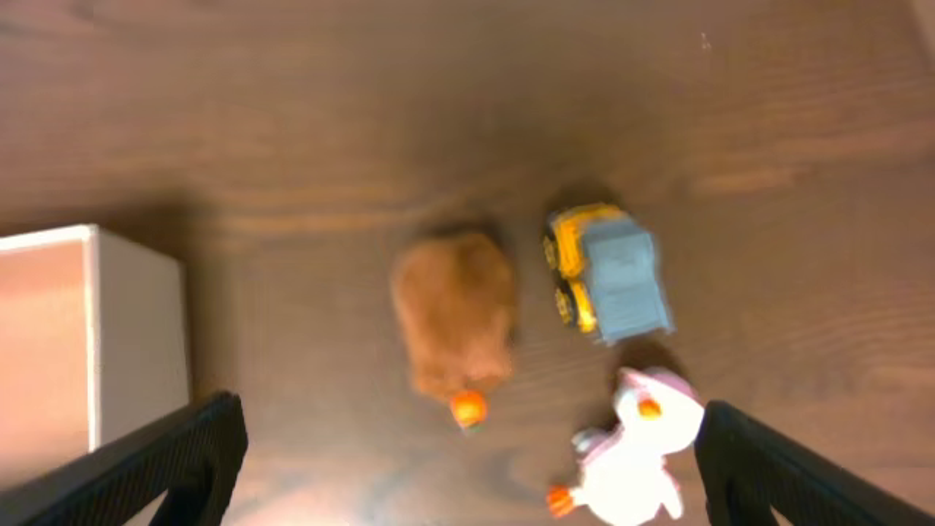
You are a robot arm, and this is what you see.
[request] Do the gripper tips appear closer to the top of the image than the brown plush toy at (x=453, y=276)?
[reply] No.
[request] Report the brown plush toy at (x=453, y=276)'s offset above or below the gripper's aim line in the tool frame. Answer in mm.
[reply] Down by 60 millimetres.
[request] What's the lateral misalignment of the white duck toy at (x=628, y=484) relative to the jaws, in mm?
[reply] Right by 110 millimetres.
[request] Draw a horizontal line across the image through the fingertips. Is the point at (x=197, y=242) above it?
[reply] Yes.
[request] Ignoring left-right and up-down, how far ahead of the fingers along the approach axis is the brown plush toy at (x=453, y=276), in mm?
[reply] Approx. 191 millimetres.
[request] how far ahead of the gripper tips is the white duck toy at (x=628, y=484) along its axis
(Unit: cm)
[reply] Approx. 15.3 centimetres.
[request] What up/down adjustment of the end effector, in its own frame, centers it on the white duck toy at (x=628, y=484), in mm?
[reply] Down by 195 millimetres.
